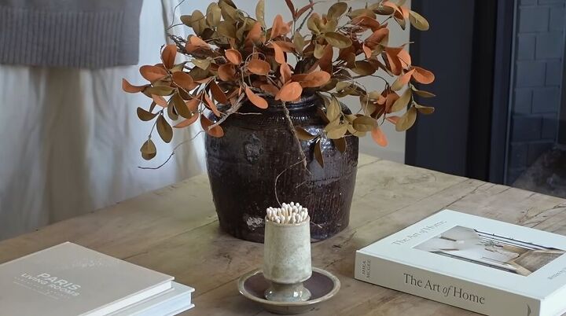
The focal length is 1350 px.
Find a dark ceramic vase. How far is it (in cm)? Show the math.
Location: (272, 158)
Edges: (206, 159), (354, 181)
Apparent size = √((354 - 206)² + (181 - 159)²) = 150 px
Physical size ≈ 21.6 cm
Depth = focal length × physical size / apparent size = 1350 × 21.6 / 150 = 194.4 cm
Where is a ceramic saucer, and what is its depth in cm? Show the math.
Location: (313, 284)
Edges: (240, 292), (339, 289)
Apparent size = √((339 - 240)² + (292 - 289)²) = 99 px
Physical size ≈ 13.1 cm
Depth = focal length × physical size / apparent size = 1350 × 13.1 / 99 = 178.6 cm
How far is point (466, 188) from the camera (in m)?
2.273
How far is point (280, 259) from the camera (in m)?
1.746
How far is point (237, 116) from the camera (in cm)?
194.4
